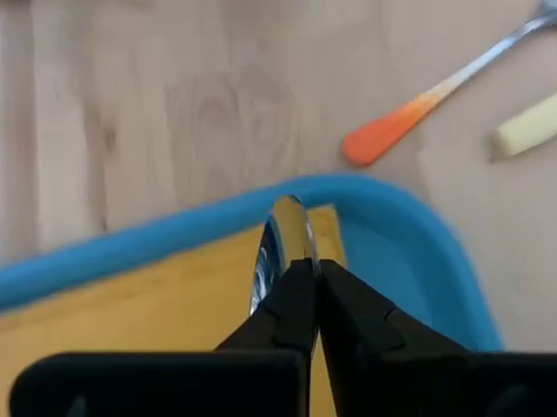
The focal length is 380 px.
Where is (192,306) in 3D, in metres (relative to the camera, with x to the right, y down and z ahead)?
(-0.046, 0.052, 0.198)

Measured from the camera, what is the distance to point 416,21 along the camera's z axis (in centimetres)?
23.7

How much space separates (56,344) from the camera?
203 millimetres

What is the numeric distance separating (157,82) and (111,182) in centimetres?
7.4

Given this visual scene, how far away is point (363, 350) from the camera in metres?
0.061

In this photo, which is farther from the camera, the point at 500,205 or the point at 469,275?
the point at 500,205

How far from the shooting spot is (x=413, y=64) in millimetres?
230

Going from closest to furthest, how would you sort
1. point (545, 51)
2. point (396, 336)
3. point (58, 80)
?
point (396, 336)
point (545, 51)
point (58, 80)

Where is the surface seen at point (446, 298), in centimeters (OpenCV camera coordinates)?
(8.0, 4.3, 17.9)

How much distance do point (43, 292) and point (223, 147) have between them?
0.434ft

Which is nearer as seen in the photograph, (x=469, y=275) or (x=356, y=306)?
(x=356, y=306)

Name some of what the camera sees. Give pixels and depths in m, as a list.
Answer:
- orange-handled fork (448, 89): 0.221 m

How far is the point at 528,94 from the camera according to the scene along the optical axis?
21.5 centimetres

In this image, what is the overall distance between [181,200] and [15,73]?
6.69 inches

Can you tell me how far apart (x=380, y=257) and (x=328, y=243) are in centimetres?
3.2

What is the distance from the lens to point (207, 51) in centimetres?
25.3

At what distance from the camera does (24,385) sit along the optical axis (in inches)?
1.36

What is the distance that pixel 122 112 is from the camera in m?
0.251
